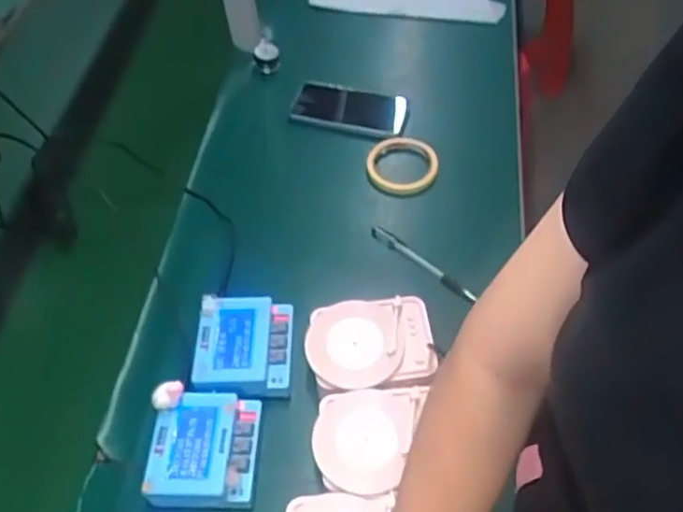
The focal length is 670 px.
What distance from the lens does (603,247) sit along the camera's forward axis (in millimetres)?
324

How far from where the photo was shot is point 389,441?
63.8cm

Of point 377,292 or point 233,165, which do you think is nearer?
point 233,165

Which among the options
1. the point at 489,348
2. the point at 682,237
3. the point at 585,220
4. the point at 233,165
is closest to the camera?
the point at 682,237

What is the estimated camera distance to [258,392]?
2.320ft

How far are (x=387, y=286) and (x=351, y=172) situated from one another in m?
0.204

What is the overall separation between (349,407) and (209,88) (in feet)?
3.090

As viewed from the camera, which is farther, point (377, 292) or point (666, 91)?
point (377, 292)

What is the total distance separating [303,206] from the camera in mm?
1000

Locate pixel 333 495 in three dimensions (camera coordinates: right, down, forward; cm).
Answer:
(-0.8, 21.8, 60.8)

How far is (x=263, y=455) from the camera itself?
0.673 metres

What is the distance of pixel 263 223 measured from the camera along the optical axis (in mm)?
975

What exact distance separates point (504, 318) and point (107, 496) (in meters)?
0.469

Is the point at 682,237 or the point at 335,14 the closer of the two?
the point at 682,237

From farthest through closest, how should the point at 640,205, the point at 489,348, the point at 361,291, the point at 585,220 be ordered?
1. the point at 361,291
2. the point at 489,348
3. the point at 585,220
4. the point at 640,205

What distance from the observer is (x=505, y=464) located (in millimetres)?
434

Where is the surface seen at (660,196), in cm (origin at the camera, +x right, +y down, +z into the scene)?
(13.8, -2.6, 28.6)

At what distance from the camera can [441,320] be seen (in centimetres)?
112.4

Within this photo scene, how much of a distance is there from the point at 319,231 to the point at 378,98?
22.8 cm

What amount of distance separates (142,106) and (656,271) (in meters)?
1.281

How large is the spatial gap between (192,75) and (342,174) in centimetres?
52.4

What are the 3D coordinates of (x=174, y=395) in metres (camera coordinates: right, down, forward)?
(-0.161, 0.135, 0.649)

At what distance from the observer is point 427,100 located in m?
1.045
